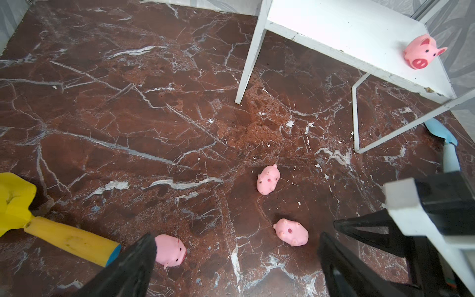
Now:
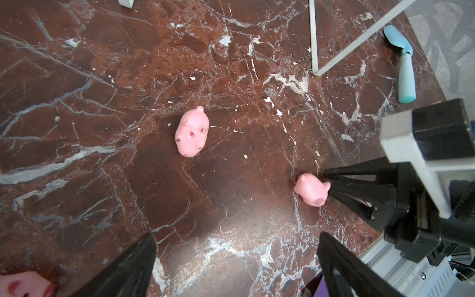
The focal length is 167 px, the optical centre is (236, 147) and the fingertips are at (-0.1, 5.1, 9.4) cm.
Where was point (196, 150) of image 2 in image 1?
[269, 191]
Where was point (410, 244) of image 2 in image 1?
out of view
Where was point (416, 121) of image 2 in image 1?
[422, 191]
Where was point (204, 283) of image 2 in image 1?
[264, 287]
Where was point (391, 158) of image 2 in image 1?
[403, 230]
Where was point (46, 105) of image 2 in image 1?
[195, 151]
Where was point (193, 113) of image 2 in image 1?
[272, 168]
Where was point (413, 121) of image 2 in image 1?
[418, 191]
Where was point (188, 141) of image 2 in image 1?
[266, 184]
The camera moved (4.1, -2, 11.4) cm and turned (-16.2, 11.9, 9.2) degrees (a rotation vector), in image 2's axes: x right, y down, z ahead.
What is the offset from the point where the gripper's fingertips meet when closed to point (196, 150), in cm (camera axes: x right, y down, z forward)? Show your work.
Match in image 1: (269, 191)
Lens distortion: small
Without the rotation = (269, 191) rotated by (16.2, -11.9, -9.2) degrees = (236, 140)
Shift in x = 236 - 196 = 40 px
Pixels from centre = 236 - 236 = 0 px
Depth = (focal length × move right - pixels from centre × move ahead) / shift = (167 × 4.1 - 0 × 11.4) / 40 = (684.7 - 0) / 40 = 684.7 / 40 = 17.1 cm
Right of the camera = (x - centre x) × depth / focal length = (196 - 236) × 17.1 / 167 = -4.1 cm
Down from the camera = (y - centre y) × depth / focal length = (150 - 147) × 17.1 / 167 = 0.3 cm
From the fingertips = (right, down, depth) - fingertips = (-4.1, 0.3, 17.1) - (-0.1, 5.1, 9.4) = (-4.0, -4.8, 7.7) cm
Between the fingers? no
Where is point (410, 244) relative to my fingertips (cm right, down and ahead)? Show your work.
Match in image 1: out of view, so can't triangulate
Depth ≈ 16.3 cm
Right of the camera ≈ 17.0 cm
Down from the camera ≈ 8.8 cm
From the fingertips = (right, down, depth) - fingertips = (17.0, 8.8, 16.3) - (-0.1, 5.1, 9.4) = (17.1, 3.7, 6.9) cm
Between the fingers? no
